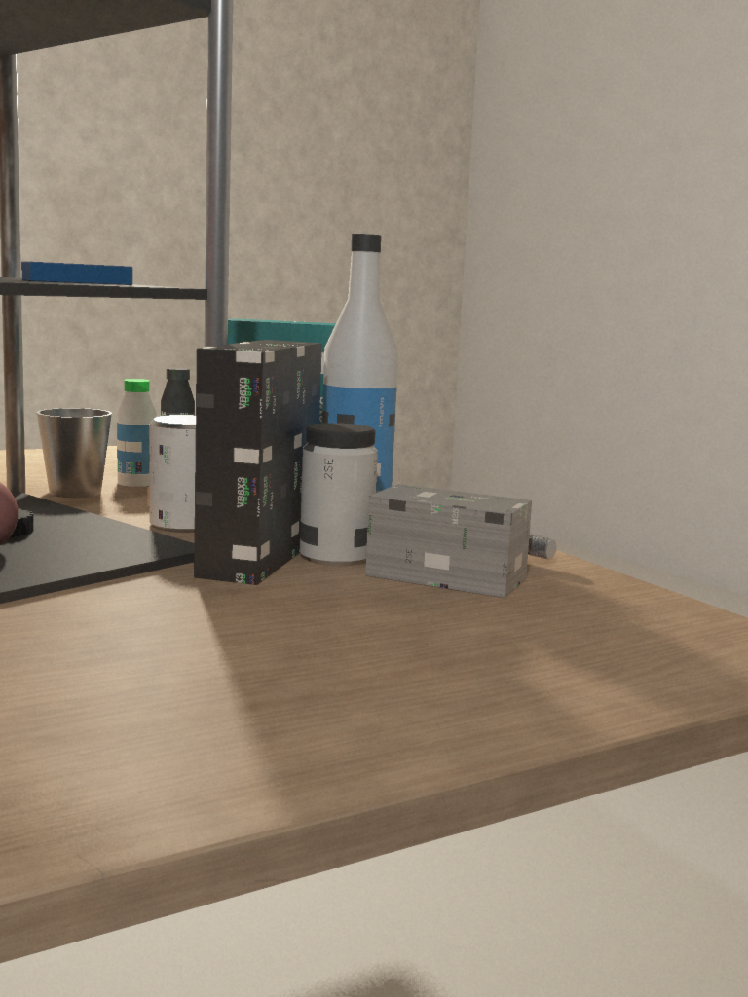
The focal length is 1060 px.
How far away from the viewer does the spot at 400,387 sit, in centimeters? 481.1 centimeters
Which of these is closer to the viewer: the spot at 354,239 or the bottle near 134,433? the spot at 354,239
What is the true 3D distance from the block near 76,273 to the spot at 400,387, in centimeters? 392.2 centimeters
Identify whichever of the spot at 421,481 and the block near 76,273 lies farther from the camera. the spot at 421,481
